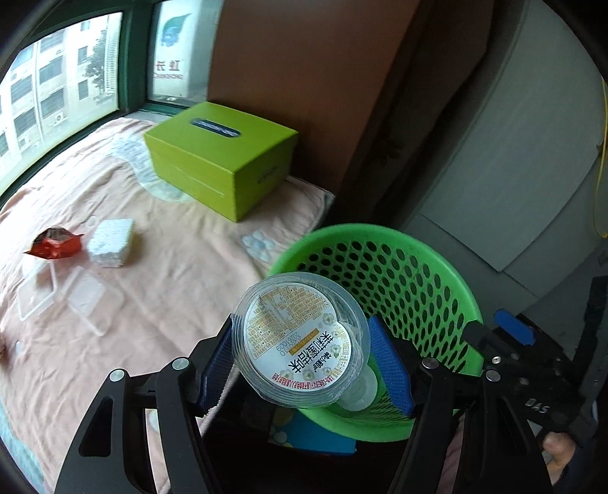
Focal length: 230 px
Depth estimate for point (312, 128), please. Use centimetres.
32.4 cm from the camera.
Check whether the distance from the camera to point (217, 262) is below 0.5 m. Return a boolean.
true
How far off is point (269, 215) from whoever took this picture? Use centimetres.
The camera is 32.7 cm from point (269, 215).
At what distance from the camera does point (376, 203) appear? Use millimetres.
Roughly 728 mm from the viewpoint.
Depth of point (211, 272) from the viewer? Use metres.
It's 0.253 m away.
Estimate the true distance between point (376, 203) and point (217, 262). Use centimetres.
My estimate is 60.6 cm.
